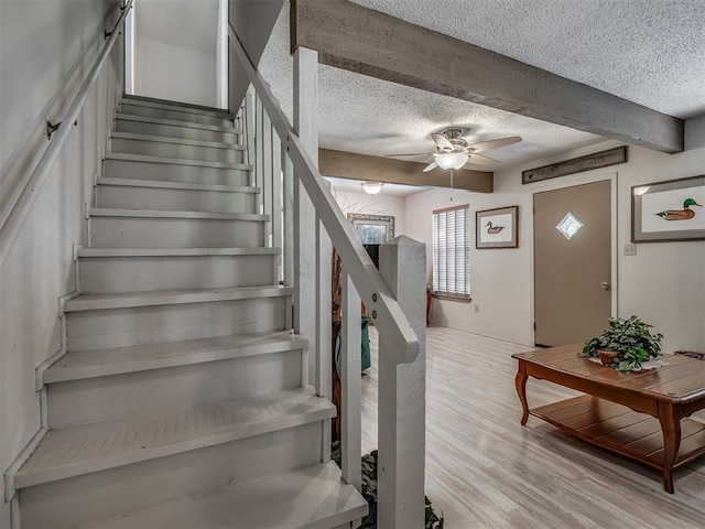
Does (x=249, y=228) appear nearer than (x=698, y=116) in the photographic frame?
Yes

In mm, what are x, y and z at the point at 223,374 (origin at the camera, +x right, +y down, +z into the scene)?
(-453, 384, 1308)

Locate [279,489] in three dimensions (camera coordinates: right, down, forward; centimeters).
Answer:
(-21, 65, 108)

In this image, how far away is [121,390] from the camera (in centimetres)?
117

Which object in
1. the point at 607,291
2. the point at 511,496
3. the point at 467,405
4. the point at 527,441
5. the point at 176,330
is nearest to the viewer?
the point at 176,330

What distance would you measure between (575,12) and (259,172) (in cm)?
198

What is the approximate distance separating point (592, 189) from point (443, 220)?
2.64 meters

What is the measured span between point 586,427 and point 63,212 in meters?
2.98

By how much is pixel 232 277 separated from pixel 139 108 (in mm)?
2328

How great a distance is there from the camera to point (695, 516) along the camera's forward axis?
5.68ft

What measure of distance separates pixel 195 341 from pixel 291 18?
5.12 ft

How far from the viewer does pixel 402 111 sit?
323 centimetres

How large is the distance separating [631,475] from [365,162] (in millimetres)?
3734

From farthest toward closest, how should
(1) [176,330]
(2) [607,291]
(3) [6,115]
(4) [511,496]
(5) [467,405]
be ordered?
1. (2) [607,291]
2. (5) [467,405]
3. (4) [511,496]
4. (1) [176,330]
5. (3) [6,115]

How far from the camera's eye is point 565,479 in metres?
2.01

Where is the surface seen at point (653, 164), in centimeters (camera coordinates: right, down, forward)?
(297, -98, 368)

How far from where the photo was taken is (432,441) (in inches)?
95.1

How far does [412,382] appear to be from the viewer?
78 centimetres

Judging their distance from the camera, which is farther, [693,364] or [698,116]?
[698,116]

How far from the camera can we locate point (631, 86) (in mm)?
2764

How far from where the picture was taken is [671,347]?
11.6 feet

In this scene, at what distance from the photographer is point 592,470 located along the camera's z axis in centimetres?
211

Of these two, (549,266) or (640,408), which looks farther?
(549,266)
